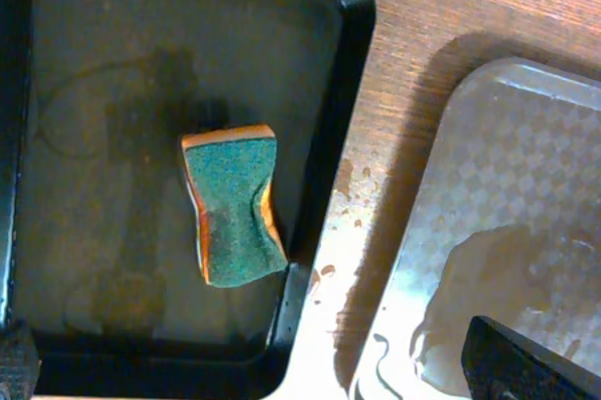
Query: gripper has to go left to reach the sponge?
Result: yes
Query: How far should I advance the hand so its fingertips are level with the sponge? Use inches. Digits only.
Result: 6.2
